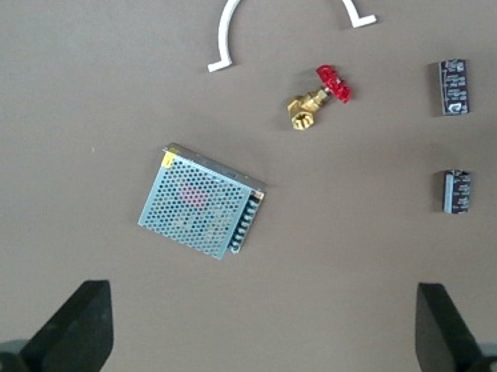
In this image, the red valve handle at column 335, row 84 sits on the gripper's right.
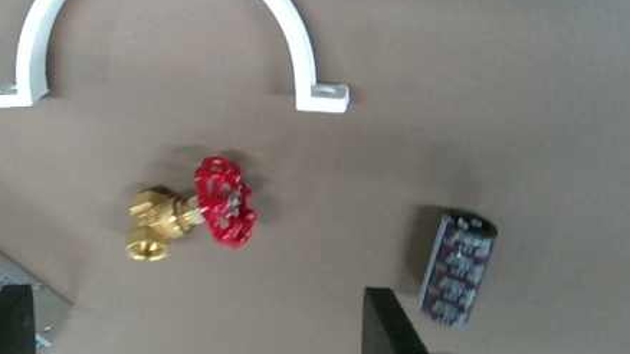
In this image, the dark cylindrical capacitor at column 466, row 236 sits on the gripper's right.
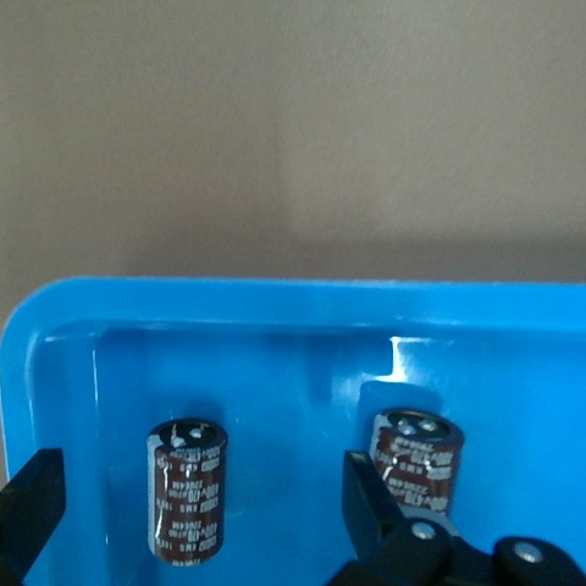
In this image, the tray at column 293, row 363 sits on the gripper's right.
